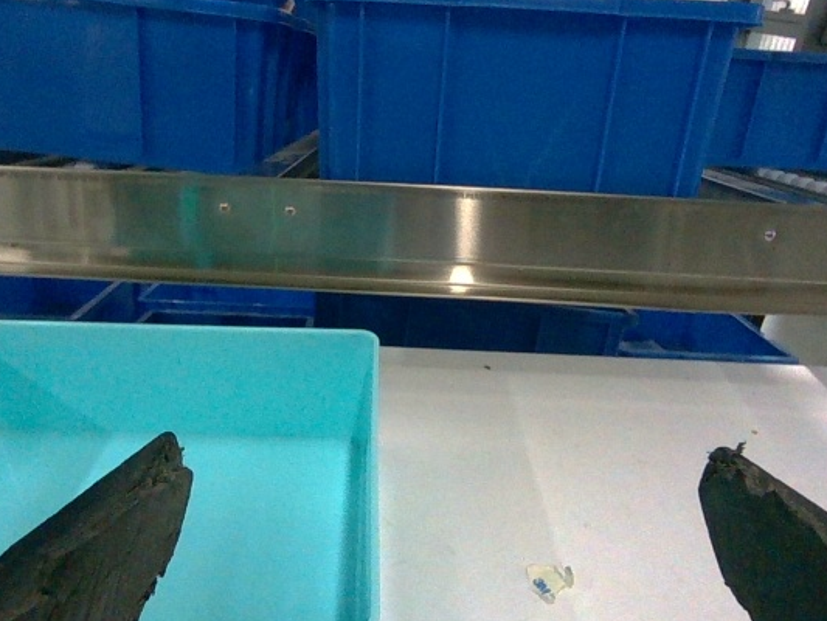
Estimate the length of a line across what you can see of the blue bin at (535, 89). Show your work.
Actual size ≈ 31.6 cm
Opposite edges: (320, 78), (718, 99)
Size in the image = sqrt((718 - 320)^2 + (99 - 78)^2) = 399 px
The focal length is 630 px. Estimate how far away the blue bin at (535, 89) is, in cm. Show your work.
Depth = focal length * actual size / size in the image = 630 * 31.6 / 399 = 49.9 cm
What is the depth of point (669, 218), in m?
0.524
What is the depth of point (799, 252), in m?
0.547
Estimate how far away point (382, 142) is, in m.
0.511
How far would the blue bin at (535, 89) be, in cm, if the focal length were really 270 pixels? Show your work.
Depth = focal length * actual size / size in the image = 270 * 31.6 / 399 = 21.4 cm
